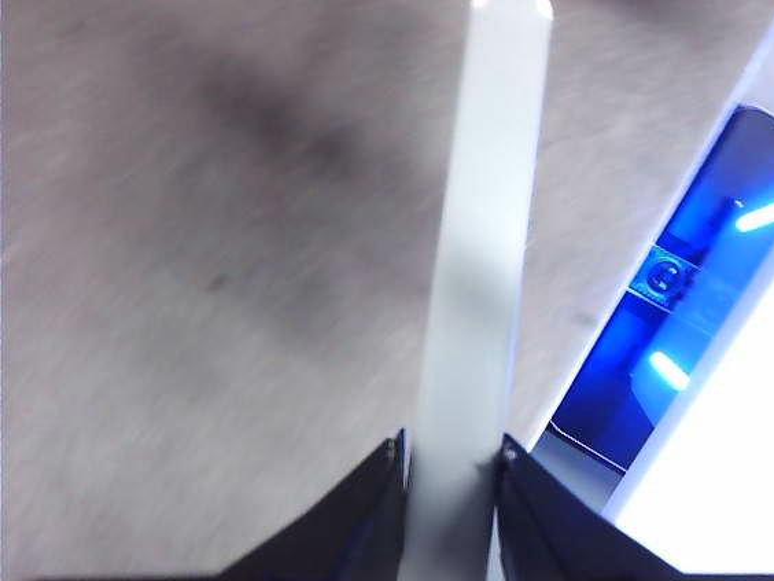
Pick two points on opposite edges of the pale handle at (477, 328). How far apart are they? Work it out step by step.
Actual span ≈ 1.7 cm
Edges: (426, 323), (516, 333)
Span in pixels = √((516 − 426)² + (333 − 323)²) = 91 px
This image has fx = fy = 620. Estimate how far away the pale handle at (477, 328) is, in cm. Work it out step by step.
Depth = focal length × actual span ÷ span in pixels = 620 × 1.7 ÷ 91 = 11.6 cm
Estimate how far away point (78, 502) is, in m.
0.290
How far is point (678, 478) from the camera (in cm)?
26.8
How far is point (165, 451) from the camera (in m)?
0.283
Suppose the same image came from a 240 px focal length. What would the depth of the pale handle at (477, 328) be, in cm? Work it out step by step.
Depth = focal length × actual span ÷ span in pixels = 240 × 1.7 ÷ 91 = 4.5 cm
